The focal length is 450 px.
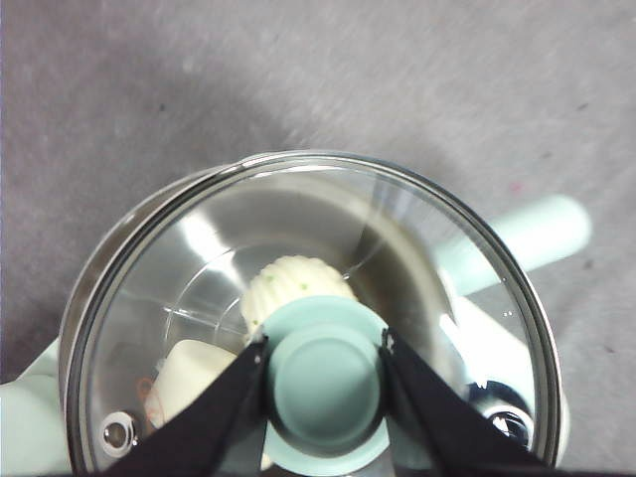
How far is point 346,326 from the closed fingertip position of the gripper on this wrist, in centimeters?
1.9

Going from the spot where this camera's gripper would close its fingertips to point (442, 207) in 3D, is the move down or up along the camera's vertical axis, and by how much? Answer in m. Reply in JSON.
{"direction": "up", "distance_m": 0.041}

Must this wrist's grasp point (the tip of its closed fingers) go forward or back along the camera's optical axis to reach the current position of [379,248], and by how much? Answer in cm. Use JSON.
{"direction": "forward", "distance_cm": 5.0}

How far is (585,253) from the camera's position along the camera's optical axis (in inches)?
13.18

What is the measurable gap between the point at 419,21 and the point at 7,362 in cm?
39.0

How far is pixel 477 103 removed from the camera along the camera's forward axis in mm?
351

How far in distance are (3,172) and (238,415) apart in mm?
329

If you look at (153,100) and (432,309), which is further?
(153,100)

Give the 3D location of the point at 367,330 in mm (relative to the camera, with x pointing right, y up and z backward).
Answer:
(10, -23, -113)

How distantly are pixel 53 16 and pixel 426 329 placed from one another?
1.206 feet

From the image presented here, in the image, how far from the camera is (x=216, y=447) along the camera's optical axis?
0.078 meters

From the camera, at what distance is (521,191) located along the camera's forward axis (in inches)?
13.40

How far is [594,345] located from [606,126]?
168 millimetres

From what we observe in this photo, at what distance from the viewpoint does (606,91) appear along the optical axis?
14.11 inches

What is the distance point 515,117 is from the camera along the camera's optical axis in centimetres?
35.1

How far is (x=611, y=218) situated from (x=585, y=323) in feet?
0.271

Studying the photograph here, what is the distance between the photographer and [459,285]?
0.546ft

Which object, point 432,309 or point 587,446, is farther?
point 587,446

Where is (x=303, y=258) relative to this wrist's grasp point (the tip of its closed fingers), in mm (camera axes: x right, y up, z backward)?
(-10, 21, -63)

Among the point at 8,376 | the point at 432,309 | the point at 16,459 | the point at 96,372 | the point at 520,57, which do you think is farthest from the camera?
the point at 520,57

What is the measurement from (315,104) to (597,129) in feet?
0.721

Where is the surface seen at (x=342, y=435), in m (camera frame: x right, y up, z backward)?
(0.004, -0.043, -0.100)

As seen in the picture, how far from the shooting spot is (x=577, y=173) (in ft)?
1.132

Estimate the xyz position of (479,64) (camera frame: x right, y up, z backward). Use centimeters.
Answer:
(12.1, 13.8, -35.7)

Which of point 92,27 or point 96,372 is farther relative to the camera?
point 92,27

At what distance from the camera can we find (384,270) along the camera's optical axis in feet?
0.580

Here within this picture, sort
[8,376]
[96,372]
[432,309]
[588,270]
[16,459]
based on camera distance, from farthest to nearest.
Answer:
1. [588,270]
2. [8,376]
3. [16,459]
4. [432,309]
5. [96,372]
